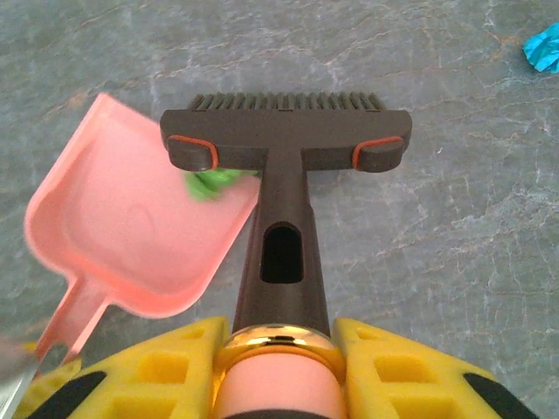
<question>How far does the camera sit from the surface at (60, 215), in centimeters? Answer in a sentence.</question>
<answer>The camera is separated from the surface at (60, 215) by 26 centimeters.</answer>
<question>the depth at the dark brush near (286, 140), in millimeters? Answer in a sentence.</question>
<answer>The distance from the camera to the dark brush near (286, 140) is 172 millimeters.</answer>
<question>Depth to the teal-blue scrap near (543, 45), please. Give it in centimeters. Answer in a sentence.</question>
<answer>The teal-blue scrap near (543, 45) lies at roughly 27 centimeters from the camera.</answer>
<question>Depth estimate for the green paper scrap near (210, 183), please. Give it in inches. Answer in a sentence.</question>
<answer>The green paper scrap near (210, 183) sits 10 inches from the camera.</answer>
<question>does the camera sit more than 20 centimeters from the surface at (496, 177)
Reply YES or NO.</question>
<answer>YES</answer>
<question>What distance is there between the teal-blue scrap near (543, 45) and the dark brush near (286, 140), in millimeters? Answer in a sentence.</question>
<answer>A straight line from the teal-blue scrap near (543, 45) to the dark brush near (286, 140) would be 244 millimeters long.</answer>
